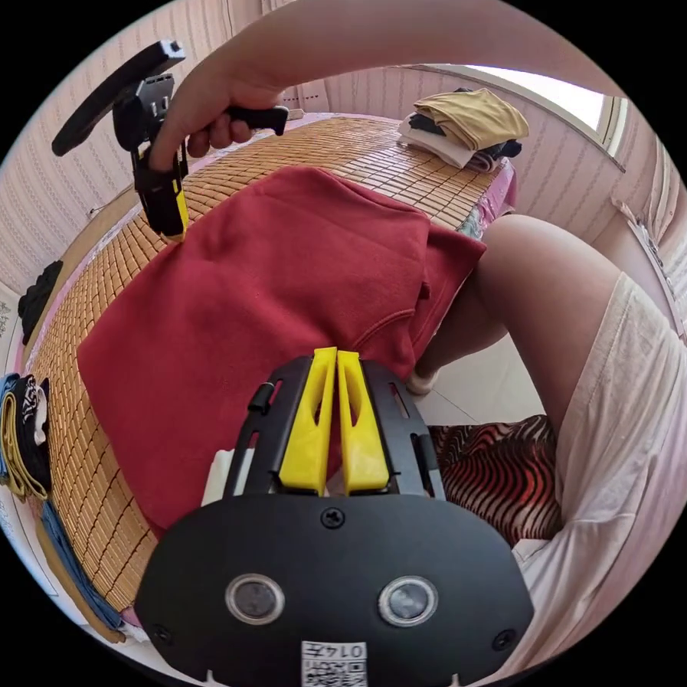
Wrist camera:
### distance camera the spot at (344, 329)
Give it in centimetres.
18.2 cm

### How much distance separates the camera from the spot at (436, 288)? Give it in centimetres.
22.6 cm

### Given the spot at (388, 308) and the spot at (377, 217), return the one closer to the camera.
the spot at (388, 308)

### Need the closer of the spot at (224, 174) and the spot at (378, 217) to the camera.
the spot at (378, 217)

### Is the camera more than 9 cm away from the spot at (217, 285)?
yes

